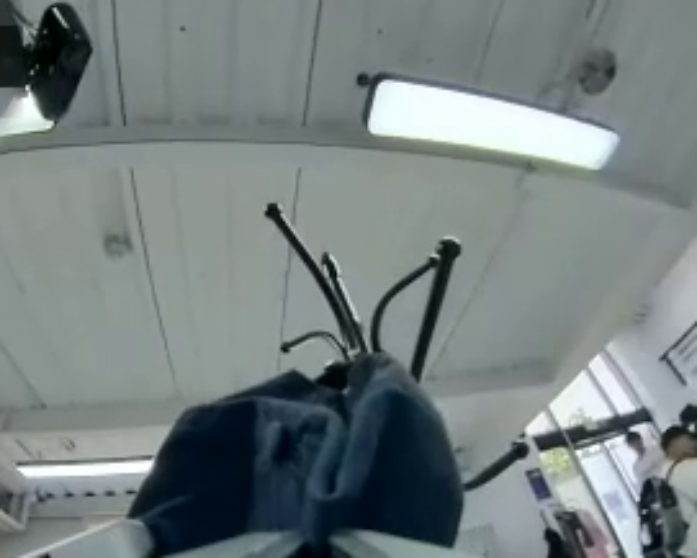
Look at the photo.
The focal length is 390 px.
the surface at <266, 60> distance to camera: 1.40 meters
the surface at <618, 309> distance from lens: 2.89 meters
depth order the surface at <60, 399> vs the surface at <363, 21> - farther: The surface at <60, 399>
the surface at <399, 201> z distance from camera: 1.98 meters
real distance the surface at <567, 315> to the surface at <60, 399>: 4.04 meters
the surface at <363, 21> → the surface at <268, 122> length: 0.54 meters
